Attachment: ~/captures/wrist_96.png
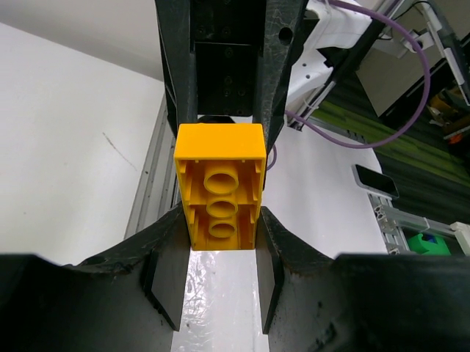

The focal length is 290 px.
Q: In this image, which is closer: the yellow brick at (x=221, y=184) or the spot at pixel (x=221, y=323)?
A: the yellow brick at (x=221, y=184)
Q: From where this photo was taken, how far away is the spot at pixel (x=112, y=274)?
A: ~5.5 cm
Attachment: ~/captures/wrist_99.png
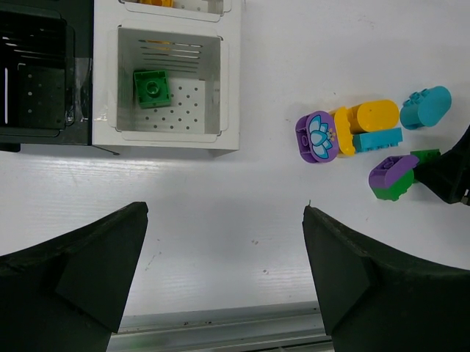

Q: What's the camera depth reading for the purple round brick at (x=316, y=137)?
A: ~34.5 cm
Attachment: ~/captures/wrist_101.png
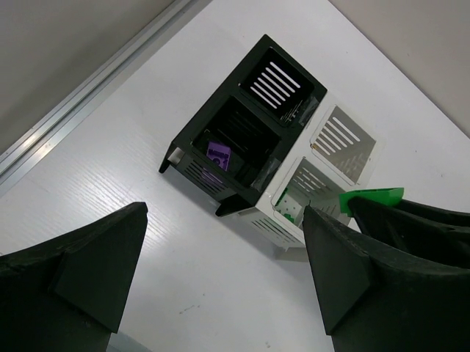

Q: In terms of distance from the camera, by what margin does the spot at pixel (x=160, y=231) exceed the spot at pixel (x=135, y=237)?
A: ~24.9 cm
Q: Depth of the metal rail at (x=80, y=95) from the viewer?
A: ~39.7 cm
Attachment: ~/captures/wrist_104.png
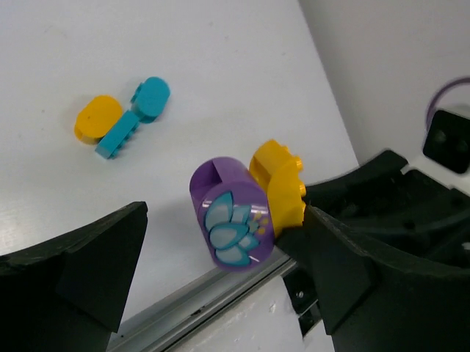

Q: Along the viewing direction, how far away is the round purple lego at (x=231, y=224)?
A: ~15.0 cm
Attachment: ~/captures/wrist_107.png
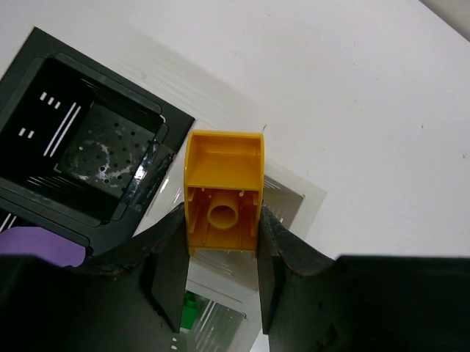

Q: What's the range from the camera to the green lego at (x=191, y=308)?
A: ~26.1 cm
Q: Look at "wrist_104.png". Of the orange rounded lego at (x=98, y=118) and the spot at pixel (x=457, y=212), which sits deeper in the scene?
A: the orange rounded lego at (x=98, y=118)
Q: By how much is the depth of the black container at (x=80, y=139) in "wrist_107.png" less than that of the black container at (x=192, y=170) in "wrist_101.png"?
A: 8.1 cm
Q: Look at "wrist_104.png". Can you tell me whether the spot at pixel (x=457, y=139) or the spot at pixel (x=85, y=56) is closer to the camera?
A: the spot at pixel (x=457, y=139)
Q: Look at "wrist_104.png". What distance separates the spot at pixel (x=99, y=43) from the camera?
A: ~40.4 cm
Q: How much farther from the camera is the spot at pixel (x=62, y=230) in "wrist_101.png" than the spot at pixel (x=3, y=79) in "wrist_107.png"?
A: 18.4 cm
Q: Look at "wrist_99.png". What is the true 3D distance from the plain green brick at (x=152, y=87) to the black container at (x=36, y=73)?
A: ~11.2 cm
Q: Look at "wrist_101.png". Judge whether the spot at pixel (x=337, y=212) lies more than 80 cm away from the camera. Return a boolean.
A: false
